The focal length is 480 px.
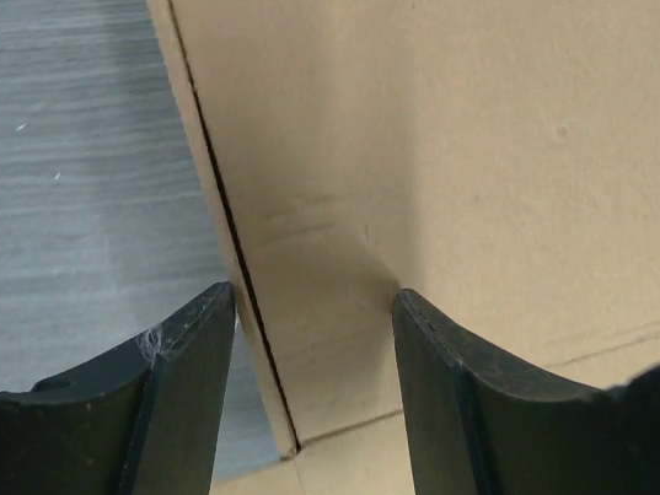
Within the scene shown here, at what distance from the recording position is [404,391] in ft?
0.418

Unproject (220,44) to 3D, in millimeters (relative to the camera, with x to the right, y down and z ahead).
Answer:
(-33, -61, 141)

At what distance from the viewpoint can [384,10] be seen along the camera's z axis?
0.148 m

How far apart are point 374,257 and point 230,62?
75mm

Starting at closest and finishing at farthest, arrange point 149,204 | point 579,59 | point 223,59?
point 223,59
point 579,59
point 149,204

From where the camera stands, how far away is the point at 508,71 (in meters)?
0.158

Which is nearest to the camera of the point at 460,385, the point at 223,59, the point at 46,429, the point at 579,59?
the point at 46,429

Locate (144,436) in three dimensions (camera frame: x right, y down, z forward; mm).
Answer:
(-28, 29, 72)

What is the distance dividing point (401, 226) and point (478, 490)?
0.096m

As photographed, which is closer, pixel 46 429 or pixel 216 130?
pixel 46 429

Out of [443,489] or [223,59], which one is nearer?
[443,489]

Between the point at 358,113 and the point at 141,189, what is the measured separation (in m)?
0.094

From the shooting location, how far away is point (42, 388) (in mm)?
73

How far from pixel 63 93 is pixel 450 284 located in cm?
15.9

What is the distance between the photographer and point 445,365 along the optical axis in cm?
8.8

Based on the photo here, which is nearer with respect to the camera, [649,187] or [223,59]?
[223,59]

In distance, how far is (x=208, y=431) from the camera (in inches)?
4.50

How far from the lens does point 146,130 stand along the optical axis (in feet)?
0.606

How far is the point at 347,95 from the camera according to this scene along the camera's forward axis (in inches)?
5.89

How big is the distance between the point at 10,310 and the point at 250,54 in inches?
5.66

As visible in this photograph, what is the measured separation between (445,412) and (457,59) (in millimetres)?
114

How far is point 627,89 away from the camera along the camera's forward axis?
0.166 m

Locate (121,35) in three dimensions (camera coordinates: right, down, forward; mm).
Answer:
(-79, -80, 176)
